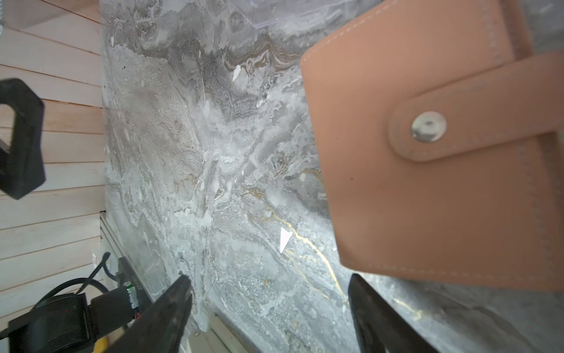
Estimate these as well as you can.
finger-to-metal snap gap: 9.2 cm
